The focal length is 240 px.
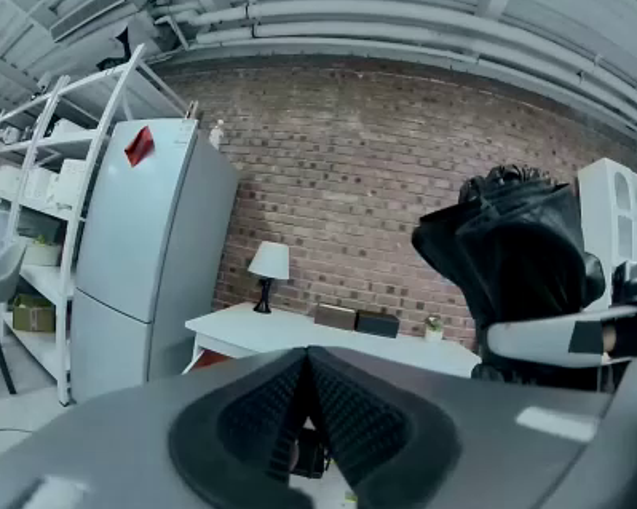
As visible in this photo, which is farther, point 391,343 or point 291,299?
point 291,299

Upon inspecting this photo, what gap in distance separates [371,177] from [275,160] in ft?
2.006

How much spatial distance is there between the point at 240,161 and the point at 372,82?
3.568ft

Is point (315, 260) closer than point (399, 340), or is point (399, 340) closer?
point (399, 340)

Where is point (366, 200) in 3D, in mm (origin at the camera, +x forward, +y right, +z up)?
(1374, 282, 317)

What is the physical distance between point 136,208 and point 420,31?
195.1 centimetres

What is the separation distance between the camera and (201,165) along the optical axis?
37.59 inches

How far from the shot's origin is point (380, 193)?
1.370m

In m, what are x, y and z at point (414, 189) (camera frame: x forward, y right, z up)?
(1.357, 0.577, 0.386)

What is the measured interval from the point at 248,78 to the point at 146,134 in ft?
3.625

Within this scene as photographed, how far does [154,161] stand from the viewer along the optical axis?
82.3 cm

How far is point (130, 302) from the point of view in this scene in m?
0.799

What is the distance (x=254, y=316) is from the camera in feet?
3.687

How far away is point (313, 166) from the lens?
1.415m

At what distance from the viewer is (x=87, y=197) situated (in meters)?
0.945

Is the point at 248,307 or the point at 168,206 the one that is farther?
the point at 248,307

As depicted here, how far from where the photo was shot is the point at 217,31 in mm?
1291
